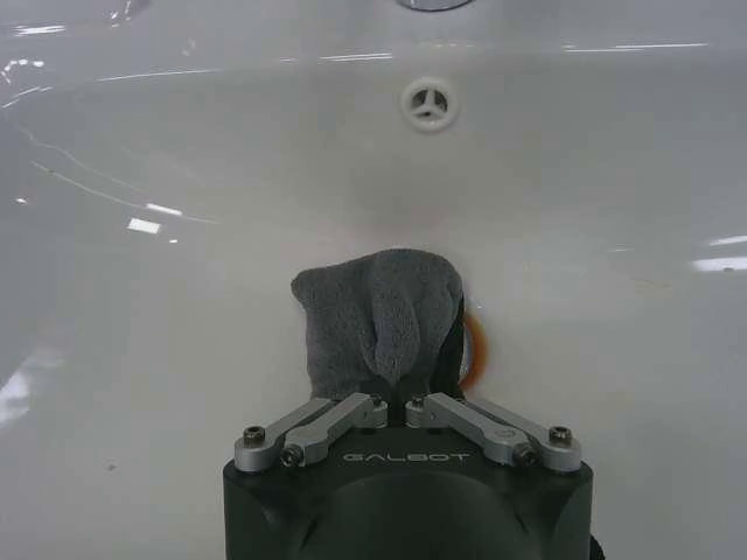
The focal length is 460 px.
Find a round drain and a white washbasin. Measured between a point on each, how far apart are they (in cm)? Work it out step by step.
Round drain: at (428, 105), depth: about 22.7 cm
White washbasin: at (581, 191), depth: about 24.3 cm
Offset in the image plane: about 9.3 cm
Depth offset = 24.3 - 22.7 = 1.6 cm
Total distance = sqrt(offset in the image plane^2 + depth offset^2) = sqrt(9.3^2 + 1.6^2) = 9.4 cm
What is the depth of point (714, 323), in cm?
23.0
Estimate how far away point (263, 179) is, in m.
0.28
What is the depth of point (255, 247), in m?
0.29
